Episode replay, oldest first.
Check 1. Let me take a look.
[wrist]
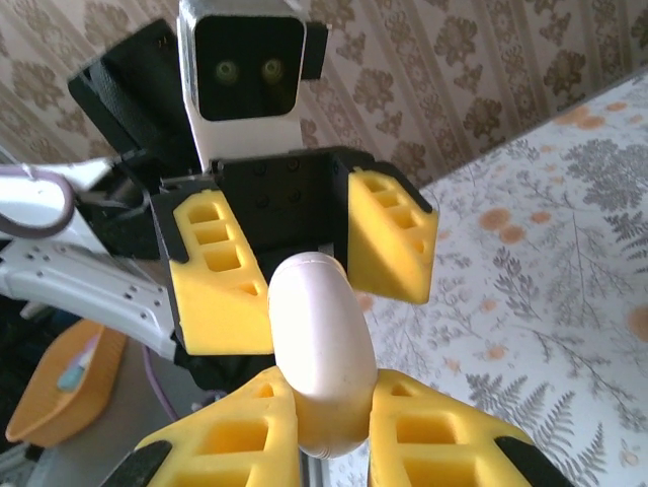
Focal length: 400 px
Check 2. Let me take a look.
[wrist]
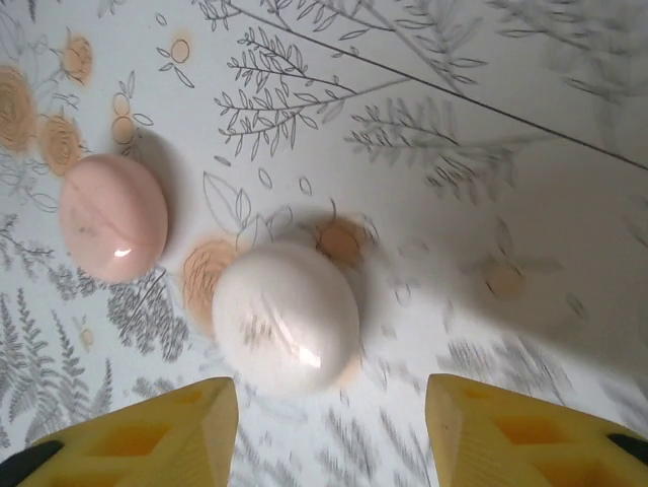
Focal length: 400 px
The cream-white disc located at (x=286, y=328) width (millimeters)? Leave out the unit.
47

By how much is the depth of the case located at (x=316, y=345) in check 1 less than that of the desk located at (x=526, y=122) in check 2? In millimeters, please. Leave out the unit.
20

